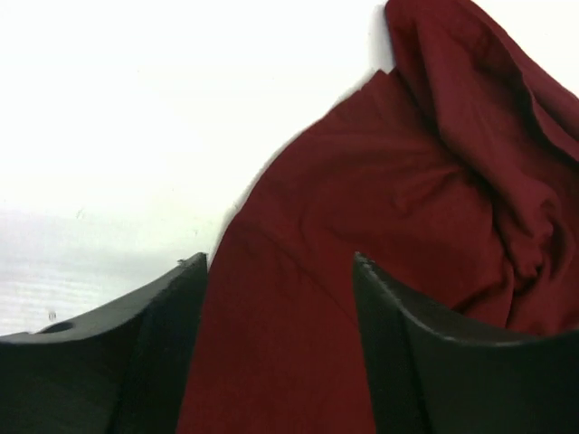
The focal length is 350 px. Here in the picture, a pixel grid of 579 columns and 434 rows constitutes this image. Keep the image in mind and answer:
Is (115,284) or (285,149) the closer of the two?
(115,284)

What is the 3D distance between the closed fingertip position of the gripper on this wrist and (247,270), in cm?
9.8

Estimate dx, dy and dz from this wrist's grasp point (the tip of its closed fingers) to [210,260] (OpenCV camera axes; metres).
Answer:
(-0.049, 0.003, 0.090)

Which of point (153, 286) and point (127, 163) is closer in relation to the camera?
point (153, 286)

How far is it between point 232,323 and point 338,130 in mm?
156

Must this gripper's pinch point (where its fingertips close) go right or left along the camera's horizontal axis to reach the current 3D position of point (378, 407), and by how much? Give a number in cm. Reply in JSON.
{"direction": "right", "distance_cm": 3.4}

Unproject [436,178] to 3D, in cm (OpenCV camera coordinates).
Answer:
(10.7, -3.1, 26.6)

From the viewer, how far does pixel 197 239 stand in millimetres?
231

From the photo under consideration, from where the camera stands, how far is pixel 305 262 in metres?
0.255

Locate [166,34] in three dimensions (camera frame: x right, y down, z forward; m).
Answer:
(-0.081, -0.116, 0.219)

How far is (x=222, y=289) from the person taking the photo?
23.7 centimetres

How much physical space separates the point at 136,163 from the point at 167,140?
0.078 feet

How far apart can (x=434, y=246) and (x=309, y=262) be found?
0.096 metres

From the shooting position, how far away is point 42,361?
52 millimetres

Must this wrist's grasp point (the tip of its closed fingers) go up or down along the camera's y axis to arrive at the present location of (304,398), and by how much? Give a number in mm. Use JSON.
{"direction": "down", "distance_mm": 109}

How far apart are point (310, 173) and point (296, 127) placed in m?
0.035

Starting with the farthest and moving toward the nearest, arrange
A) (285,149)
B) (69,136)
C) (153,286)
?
1. (285,149)
2. (69,136)
3. (153,286)

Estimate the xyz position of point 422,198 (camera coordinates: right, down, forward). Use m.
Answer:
(0.096, -0.016, 0.266)

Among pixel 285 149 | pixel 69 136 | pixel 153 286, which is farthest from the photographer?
pixel 285 149

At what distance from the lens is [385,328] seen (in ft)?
0.325

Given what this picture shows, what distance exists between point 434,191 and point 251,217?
139 millimetres

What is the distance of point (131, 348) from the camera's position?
0.262 ft

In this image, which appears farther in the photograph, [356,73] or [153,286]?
[356,73]

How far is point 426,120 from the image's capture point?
26.9cm

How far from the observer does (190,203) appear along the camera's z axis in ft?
0.748

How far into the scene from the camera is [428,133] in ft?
0.878
